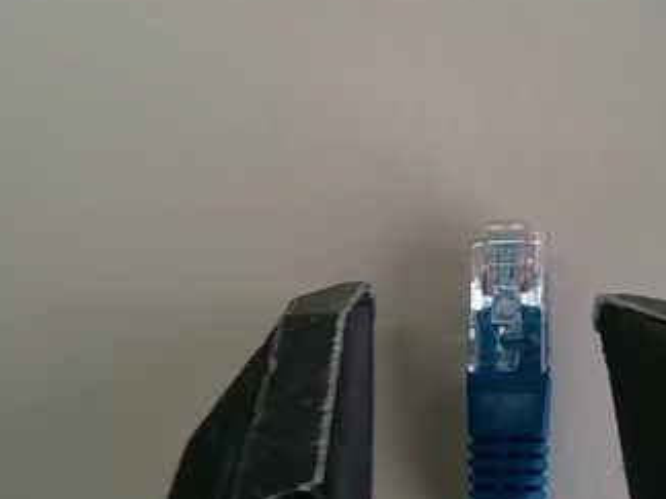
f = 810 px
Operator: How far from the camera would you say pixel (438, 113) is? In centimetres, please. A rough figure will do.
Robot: It's about 13 centimetres away.
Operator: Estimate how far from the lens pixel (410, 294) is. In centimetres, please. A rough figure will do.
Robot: Maybe 11 centimetres.
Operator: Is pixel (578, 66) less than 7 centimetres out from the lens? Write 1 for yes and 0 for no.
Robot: 0
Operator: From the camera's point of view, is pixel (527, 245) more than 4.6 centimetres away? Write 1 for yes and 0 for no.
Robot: 1
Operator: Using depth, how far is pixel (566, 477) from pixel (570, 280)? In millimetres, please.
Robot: Around 28 millimetres, point to point.
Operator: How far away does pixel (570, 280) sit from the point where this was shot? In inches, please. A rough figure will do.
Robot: I'd estimate 5 inches.
